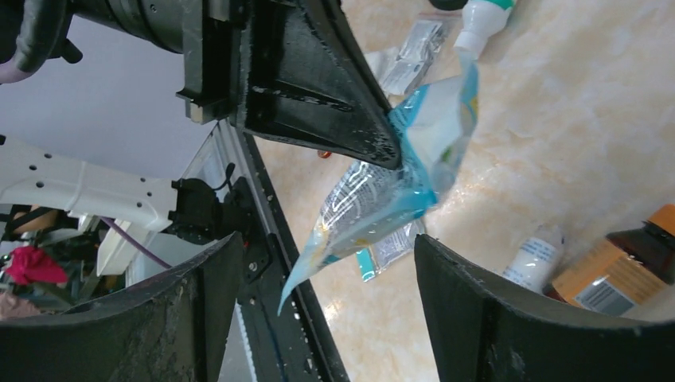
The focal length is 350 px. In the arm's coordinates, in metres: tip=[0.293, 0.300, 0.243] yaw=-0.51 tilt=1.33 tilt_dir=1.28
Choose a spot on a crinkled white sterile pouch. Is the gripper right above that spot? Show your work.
Crinkled white sterile pouch: pixel (380, 198)
Where the gripper would land: (497, 285)
Error right in the picture ~ 0.014 m (as if seen from straight overhead; perspective puts the point's pixel left of the landing spot)
Error up in the picture ~ 0.023 m
Picture right, in the arm's axes = (cos(yaw), sin(yaw)) = (cos(-0.51), sin(-0.51)) = (0.873, -0.488)
Picture up, in the arm's axes = (-sin(yaw), cos(yaw)) = (0.488, 0.873)
Move = error right * picture right + error up * picture up = 0.014 * (0.873, -0.488) + 0.023 * (0.488, 0.873) = (0.023, 0.013) m
Target = tip + move = (0.293, 0.300) + (0.023, 0.013) = (0.316, 0.313) m
Length of the move = sqrt(0.023**2 + 0.013**2) = 0.026 m
Lined up (within 0.02 m)? 0.026 >= 0.02, so no
